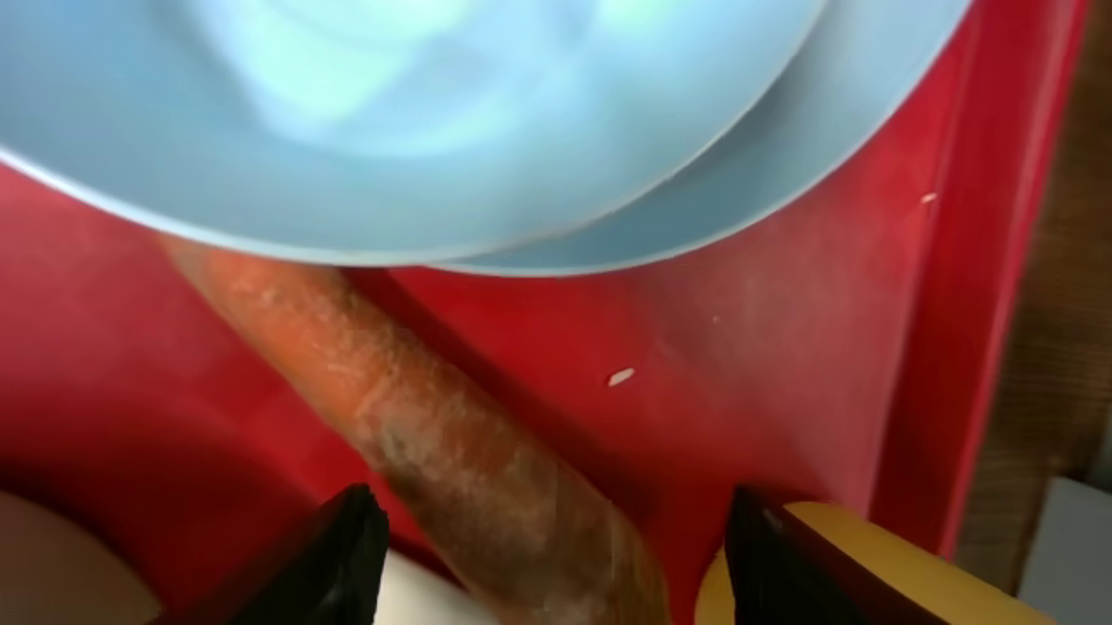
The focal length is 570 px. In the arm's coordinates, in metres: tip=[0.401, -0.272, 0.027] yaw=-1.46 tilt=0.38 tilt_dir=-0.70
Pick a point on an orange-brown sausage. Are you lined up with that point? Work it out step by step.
Orange-brown sausage: at (504, 495)
Going straight down, the gripper lands at: (541, 495)
Offset right in the picture ≈ -0.007 m
Offset up in the picture ≈ 0.001 m
Picture right, in the arm's axes = (cos(yaw), sin(yaw)) = (cos(-1.46), sin(-1.46)) = (0.111, -0.994)
Picture up, in the arm's axes = (-sin(yaw), cos(yaw)) = (0.994, 0.111)
Move = offset right · picture right + offset up · picture up = -0.007 · (0.111, -0.994) + 0.001 · (0.994, 0.111) = (0.000, 0.007) m
Goal = tip + move = (0.401, -0.272) + (0.000, 0.007) = (0.401, -0.265) m
Length of the move = √(0.000² + 0.007²) = 0.007 m
Lined up (within 0.02 m)? 0.007 < 0.02, so yes
